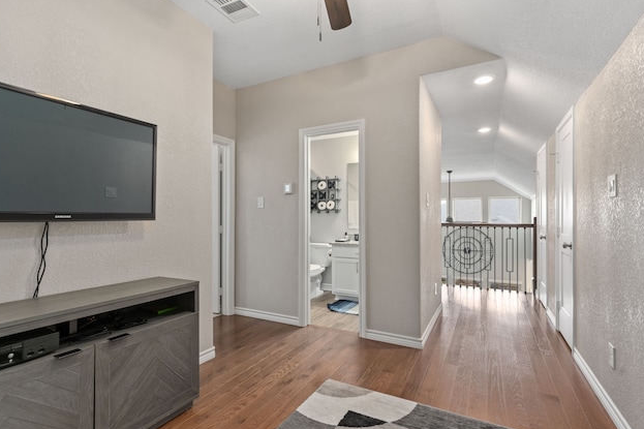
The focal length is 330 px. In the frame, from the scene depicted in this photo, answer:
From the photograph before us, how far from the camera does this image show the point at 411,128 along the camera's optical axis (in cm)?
296

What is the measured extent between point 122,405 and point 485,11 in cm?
315

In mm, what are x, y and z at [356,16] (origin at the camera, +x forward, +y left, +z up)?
(2532, -261, 1525)

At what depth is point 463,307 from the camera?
4.31 metres

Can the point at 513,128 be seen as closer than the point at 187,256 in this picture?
No

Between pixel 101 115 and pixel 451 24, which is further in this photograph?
pixel 451 24

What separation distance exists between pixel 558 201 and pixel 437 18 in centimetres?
224

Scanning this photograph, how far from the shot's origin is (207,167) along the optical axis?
2.70m

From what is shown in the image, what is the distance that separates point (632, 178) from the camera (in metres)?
1.67

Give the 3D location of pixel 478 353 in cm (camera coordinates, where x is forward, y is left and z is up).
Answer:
(283, -134, -119)

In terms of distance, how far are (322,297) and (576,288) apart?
307cm

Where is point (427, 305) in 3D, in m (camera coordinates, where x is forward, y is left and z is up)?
(3.25, -1.04, -0.90)

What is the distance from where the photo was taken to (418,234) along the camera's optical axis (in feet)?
9.64

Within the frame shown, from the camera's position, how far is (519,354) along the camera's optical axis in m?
2.83

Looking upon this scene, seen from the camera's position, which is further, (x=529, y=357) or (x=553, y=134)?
(x=553, y=134)

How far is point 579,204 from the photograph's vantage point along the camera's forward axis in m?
2.62

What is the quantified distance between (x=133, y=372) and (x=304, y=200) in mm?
2222

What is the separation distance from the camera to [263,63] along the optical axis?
3307 millimetres

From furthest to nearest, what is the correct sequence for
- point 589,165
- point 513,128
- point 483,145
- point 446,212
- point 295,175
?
1. point 446,212
2. point 483,145
3. point 513,128
4. point 295,175
5. point 589,165

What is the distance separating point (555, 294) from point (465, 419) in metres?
2.37

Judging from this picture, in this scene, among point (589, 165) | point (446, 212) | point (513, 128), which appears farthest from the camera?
point (446, 212)

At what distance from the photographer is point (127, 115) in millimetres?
2129

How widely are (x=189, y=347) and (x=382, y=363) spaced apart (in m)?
1.48
